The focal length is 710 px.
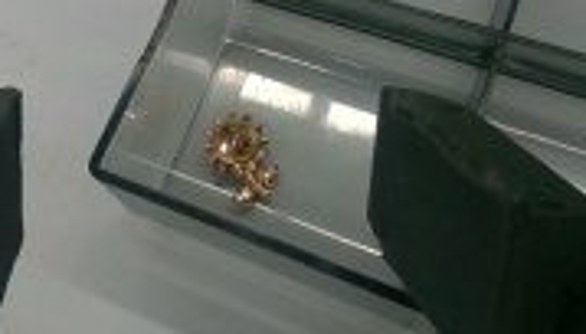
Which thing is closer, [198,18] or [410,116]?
[410,116]

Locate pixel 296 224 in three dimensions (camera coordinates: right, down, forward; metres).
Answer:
(0.000, 0.013, 0.166)

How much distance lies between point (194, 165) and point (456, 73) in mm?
63

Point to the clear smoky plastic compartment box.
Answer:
(489, 14)

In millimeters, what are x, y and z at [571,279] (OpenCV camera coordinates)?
(26, 11, 78)

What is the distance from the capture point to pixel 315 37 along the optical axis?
176 mm

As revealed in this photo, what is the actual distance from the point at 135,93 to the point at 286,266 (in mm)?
55

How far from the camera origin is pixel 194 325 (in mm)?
160

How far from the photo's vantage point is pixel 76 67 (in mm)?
179

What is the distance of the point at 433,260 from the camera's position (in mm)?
91

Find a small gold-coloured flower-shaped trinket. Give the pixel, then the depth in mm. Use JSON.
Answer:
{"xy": [240, 158], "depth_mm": 166}

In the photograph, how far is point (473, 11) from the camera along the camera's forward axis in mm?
180

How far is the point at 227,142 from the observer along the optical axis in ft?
0.547

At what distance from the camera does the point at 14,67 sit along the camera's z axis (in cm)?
17.9

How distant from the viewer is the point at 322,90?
174 mm

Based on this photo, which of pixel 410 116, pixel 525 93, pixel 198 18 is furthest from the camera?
pixel 525 93

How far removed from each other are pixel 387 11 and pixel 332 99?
2.4cm

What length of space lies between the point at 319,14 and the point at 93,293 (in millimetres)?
84
